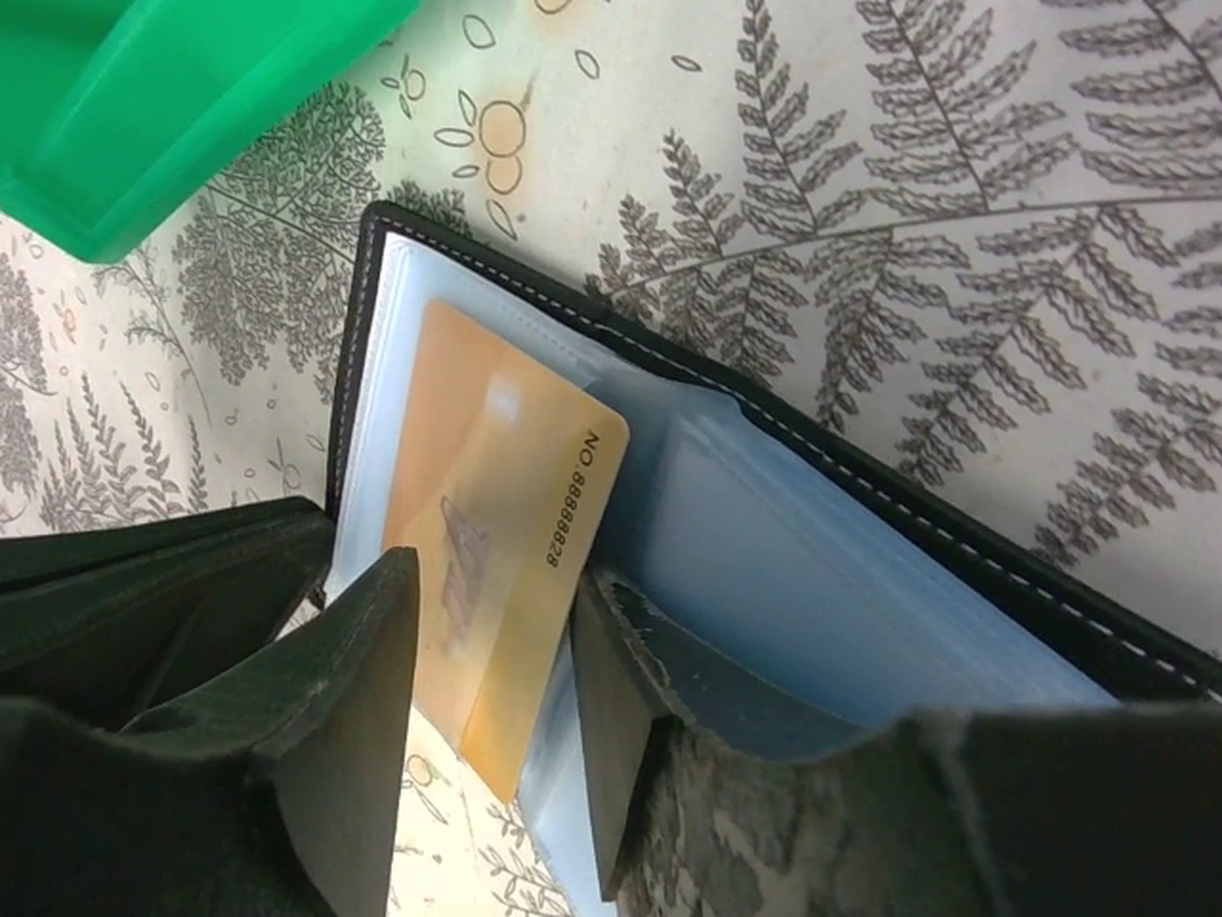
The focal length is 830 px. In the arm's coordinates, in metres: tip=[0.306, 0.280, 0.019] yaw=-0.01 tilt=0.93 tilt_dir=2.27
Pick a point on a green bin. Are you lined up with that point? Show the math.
Green bin: at (77, 104)
Where the gripper would land, going straight down: (502, 566)
Offset right in the picture ≈ -0.081 m
Offset up in the picture ≈ 0.086 m
Picture right, in the arm's axes = (cos(yaw), sin(yaw)) = (cos(-0.01), sin(-0.01)) = (1.000, -0.010)
Picture up, in the arm's axes = (-sin(yaw), cos(yaw)) = (0.010, 1.000)
Move = offset right × picture right + offset up × picture up = -0.081 × (1.000, -0.010) + 0.086 × (0.010, 1.000) = (-0.080, 0.087) m
New position = tip + move = (0.306, 0.280) + (-0.080, 0.087) = (0.226, 0.367) m
Distance to move = √((-0.080)² + 0.087²) = 0.118 m
Lined up (within 0.02 m)? 0.118 ≥ 0.02, so no
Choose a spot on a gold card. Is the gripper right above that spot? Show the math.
Gold card: at (510, 438)
Where the gripper would land, going straight down: (502, 566)
Offset right in the picture ≈ 0.003 m
Offset up in the picture ≈ 0.024 m
Picture right, in the arm's axes = (cos(yaw), sin(yaw)) = (cos(-0.01), sin(-0.01)) = (1.000, -0.010)
Picture up, in the arm's axes = (-sin(yaw), cos(yaw)) = (0.010, 1.000)
Move = offset right × picture right + offset up × picture up = 0.003 × (1.000, -0.010) + 0.024 × (0.010, 1.000) = (0.003, 0.024) m
New position = tip + move = (0.306, 0.280) + (0.003, 0.024) = (0.309, 0.304) m
Distance to move = √(0.003² + 0.024²) = 0.024 m
Lined up (within 0.02 m)? 0.024 ≥ 0.02, so no
